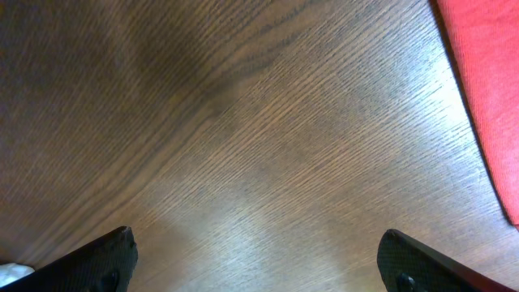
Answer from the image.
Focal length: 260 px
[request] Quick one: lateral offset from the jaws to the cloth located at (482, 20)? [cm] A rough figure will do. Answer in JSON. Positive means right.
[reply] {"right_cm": 11}
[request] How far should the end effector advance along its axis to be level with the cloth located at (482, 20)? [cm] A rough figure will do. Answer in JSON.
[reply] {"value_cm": 7}
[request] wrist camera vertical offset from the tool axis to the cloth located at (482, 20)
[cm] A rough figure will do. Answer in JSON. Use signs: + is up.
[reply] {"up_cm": 7}
